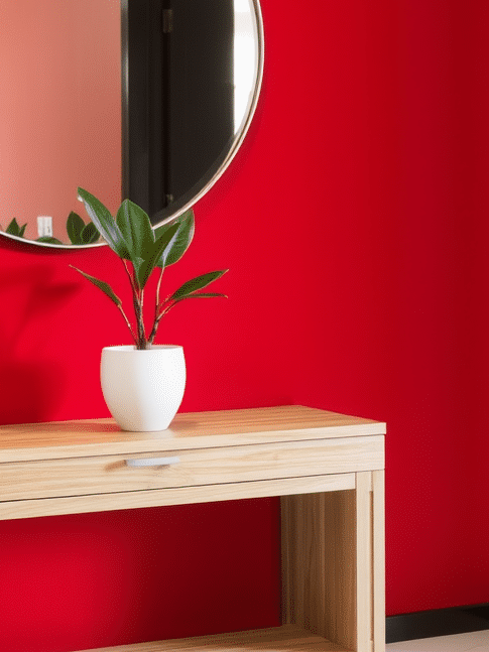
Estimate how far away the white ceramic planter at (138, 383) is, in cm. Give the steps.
Endpoints: (150, 345), (150, 431)
Real span ≈ 19.0 cm
Span in the image = 431 - 345 = 86 px
Focal length ≈ 1400 px
Depth = focal length · real span / span in the image = 1400 · 19.0 / 86 = 309.3 cm
